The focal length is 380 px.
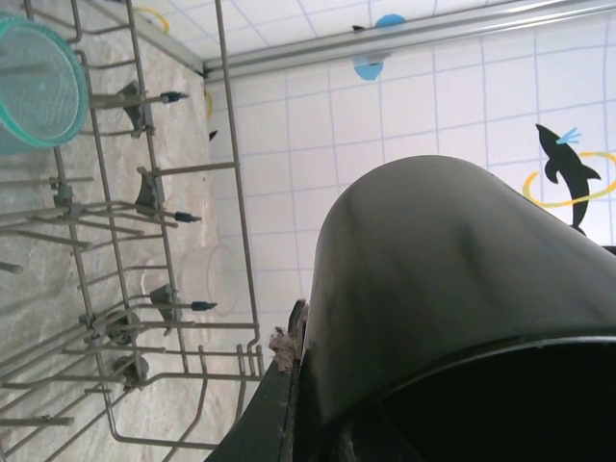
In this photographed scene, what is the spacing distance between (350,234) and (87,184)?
35.0 cm

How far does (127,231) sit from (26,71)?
0.231m

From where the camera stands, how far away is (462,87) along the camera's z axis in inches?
23.45

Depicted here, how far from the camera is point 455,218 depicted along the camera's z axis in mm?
87

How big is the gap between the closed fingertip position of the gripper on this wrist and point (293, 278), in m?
0.596

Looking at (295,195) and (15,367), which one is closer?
(15,367)

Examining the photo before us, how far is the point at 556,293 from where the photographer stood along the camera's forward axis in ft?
0.197

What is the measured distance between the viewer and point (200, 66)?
642 millimetres

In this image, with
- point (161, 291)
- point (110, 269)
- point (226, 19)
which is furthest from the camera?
point (226, 19)

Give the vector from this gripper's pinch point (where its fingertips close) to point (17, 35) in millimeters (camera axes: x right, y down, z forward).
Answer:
(-121, -115, 59)

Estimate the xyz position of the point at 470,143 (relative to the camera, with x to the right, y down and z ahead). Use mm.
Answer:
(262, -142, 602)

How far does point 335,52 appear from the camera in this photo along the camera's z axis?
24.04 inches

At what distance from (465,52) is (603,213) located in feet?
1.066

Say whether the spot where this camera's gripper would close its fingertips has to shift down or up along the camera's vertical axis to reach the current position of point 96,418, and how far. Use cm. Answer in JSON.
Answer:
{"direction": "down", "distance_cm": 13.3}

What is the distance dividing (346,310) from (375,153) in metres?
0.588

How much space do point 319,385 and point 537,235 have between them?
0.179 ft

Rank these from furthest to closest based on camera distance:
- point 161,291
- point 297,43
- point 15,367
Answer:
point 297,43 → point 161,291 → point 15,367

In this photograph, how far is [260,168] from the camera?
68.4 cm

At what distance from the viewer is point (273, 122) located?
0.671 metres

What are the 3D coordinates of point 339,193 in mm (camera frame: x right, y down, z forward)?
(56, -68, 657)

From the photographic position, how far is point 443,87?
602 millimetres

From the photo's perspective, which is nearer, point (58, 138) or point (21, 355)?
point (58, 138)

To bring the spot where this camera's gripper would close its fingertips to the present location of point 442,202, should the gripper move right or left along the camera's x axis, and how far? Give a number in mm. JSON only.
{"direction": "right", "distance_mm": 33}

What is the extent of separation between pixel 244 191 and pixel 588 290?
659mm

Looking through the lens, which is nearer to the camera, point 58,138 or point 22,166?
point 58,138

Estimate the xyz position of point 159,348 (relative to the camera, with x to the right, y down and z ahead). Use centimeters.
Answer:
(-14.9, 11.7, 37.8)

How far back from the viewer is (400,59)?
61.2cm
